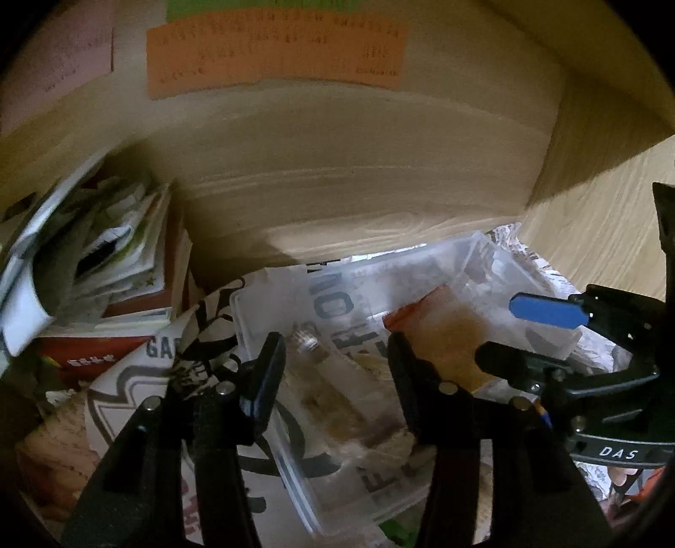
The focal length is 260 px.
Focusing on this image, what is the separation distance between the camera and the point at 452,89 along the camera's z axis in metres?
0.193

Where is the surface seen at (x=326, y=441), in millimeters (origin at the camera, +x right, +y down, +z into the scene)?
(-8, 121, 158)

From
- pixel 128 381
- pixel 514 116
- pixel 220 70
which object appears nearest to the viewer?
pixel 128 381

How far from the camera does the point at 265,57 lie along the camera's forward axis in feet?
0.436

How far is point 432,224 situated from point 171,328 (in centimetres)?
30.7

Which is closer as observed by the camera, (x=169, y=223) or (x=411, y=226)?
(x=169, y=223)

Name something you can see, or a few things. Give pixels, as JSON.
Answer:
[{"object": "clear plastic bin", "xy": [274, 428]}]

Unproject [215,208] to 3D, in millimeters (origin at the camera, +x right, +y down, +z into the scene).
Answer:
(-106, -56, 204)

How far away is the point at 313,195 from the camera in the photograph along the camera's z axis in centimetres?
23.3

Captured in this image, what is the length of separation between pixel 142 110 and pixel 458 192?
34.6 centimetres

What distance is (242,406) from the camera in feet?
0.232

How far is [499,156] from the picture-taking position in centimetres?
27.3

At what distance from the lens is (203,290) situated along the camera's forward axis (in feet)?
0.824

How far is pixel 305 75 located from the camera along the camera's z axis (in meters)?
0.154

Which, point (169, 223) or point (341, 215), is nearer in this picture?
point (169, 223)

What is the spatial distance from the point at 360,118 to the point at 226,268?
19.3cm

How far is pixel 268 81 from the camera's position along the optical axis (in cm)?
14.9

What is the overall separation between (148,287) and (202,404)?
89 millimetres
